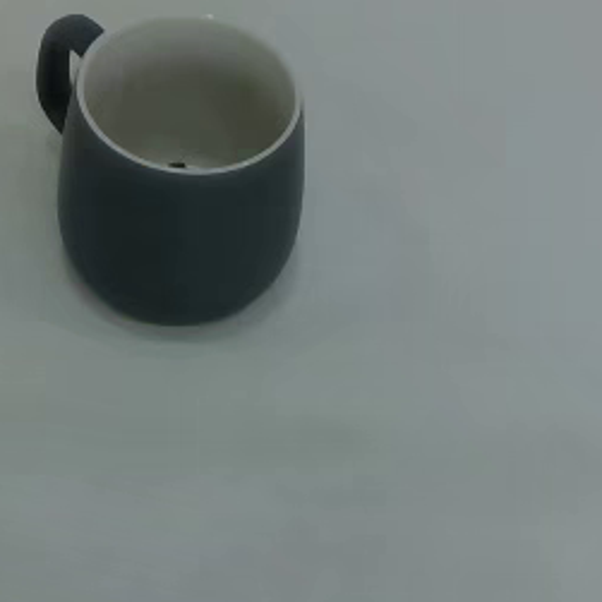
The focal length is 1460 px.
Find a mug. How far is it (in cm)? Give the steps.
Pixel: (181, 123)
Edges: (170, 20), (170, 322)
Size in the image = 322 - 20 = 302 px
True size ~ 10.9 cm
Distance = focal length * true size / size in the image = 1460 * 10.9 / 302 = 52.7 cm
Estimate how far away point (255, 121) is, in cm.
54.2
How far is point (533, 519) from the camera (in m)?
0.529
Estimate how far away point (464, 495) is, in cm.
53.1
